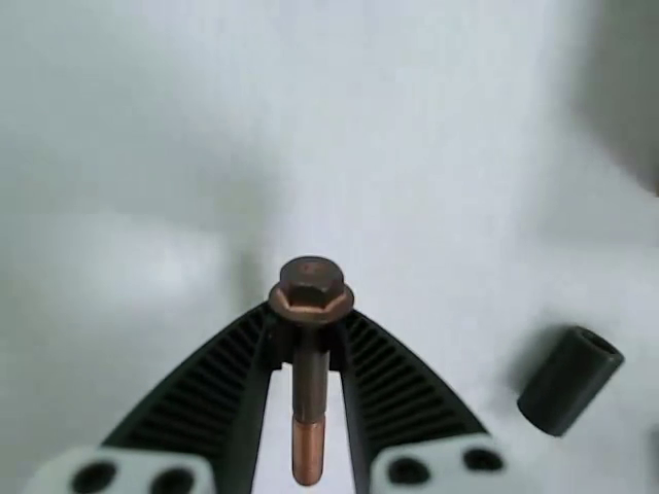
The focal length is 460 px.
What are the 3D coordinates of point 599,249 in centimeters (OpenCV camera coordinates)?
(8.4, 0.1, 14.5)

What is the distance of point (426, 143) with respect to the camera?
133mm

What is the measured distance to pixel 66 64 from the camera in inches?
4.93

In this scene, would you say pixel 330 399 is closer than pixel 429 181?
No

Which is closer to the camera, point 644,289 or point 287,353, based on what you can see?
point 287,353

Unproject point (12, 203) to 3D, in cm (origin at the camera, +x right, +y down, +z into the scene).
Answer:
(-9.5, -1.3, 14.0)

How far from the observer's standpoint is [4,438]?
17.4 cm

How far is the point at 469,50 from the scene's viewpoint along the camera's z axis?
0.407ft

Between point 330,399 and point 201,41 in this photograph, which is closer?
point 201,41

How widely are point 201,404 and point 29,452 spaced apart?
0.133m

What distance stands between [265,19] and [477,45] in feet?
0.184

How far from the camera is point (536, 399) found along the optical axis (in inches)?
5.97

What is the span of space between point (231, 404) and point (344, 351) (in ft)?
0.102

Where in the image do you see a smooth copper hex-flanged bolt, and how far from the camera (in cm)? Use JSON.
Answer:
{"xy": [311, 293], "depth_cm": 11.2}

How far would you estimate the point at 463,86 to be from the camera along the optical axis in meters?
0.127

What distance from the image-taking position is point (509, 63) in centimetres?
12.5

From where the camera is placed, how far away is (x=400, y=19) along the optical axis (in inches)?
4.77

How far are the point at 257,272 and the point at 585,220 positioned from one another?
0.335ft
